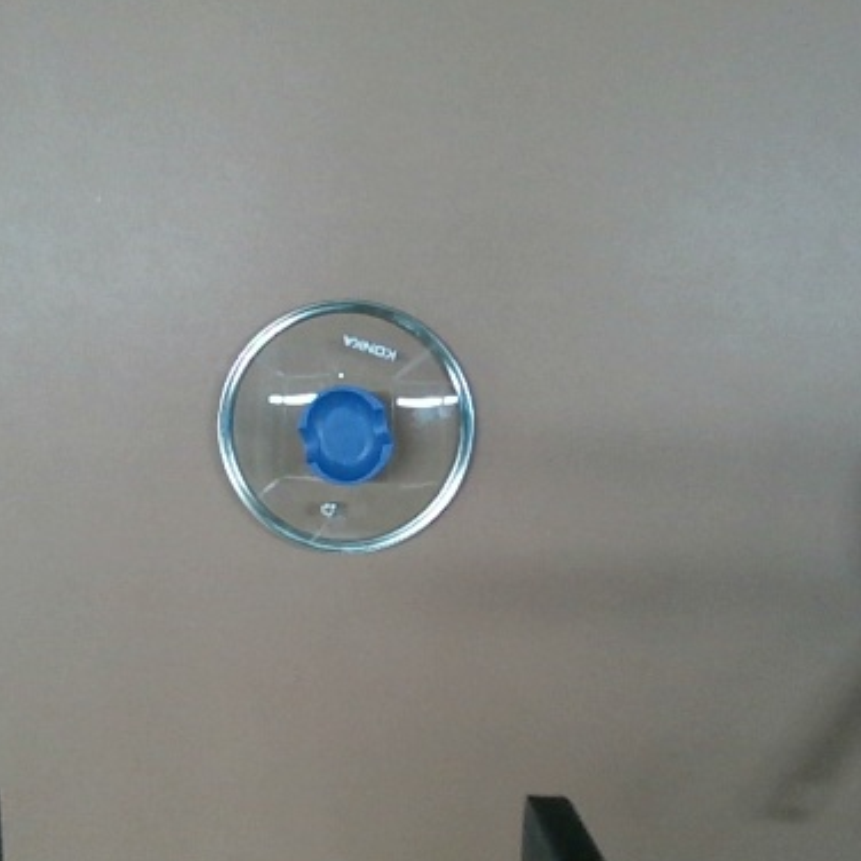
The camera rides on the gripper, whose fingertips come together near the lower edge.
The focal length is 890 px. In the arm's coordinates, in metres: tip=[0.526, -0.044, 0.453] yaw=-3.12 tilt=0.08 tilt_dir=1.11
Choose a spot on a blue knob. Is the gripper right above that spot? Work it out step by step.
Blue knob: pixel (344, 422)
Spot straight below the gripper: (327, 498)
Gap right in the picture: about 0.013 m
Gap up in the picture: about 0.056 m
Picture right, in the arm's axes = (cos(yaw), sin(yaw)) = (cos(-3.12), sin(-3.12)) = (-1.000, -0.022)
Picture up, in the arm's axes = (-sin(yaw), cos(yaw)) = (0.022, -1.000)
Move = gap right * picture right + gap up * picture up = 0.013 * (-1.000, -0.022) + 0.056 * (0.022, -1.000) = (-0.012, -0.056) m
Goal = tip + move = (0.526, -0.044) + (-0.012, -0.056) = (0.514, -0.100) m
Distance to move = sqrt((-0.012)^2 + (-0.056)^2) = 0.057 m
Lined up (within 0.02 m)? 0.057 >= 0.02, so no
